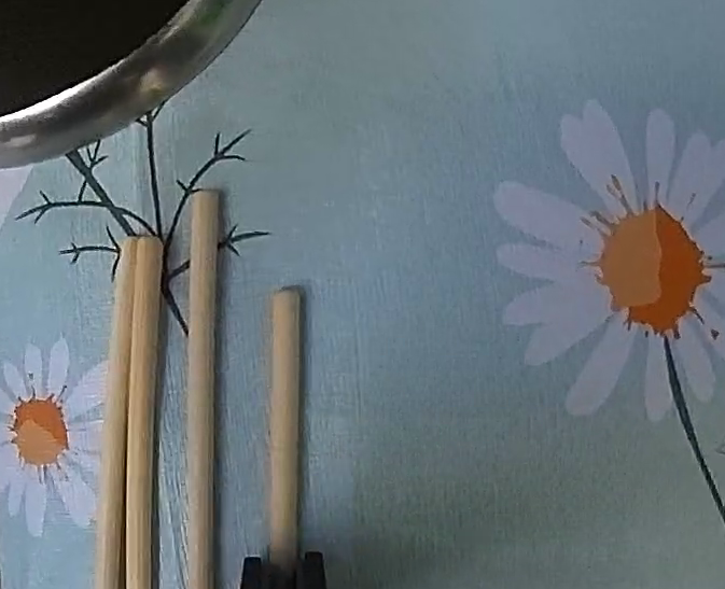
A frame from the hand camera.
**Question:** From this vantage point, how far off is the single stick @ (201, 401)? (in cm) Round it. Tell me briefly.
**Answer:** The distance from the camera to the single stick @ (201, 401) is 12 centimeters.

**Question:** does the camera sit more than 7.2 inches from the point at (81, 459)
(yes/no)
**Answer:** No

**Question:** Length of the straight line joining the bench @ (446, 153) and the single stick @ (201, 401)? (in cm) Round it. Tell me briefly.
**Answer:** The distance of the bench @ (446, 153) from the single stick @ (201, 401) is about 7 centimeters.

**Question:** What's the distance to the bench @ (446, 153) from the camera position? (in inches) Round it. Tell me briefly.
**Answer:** Measured from the camera, the bench @ (446, 153) is 5 inches away.

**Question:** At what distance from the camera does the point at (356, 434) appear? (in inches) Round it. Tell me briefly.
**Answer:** The point at (356, 434) lies at roughly 5 inches from the camera.

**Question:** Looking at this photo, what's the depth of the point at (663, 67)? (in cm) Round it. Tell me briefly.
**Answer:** The z-distance from the camera to the point at (663, 67) is 12 centimeters.

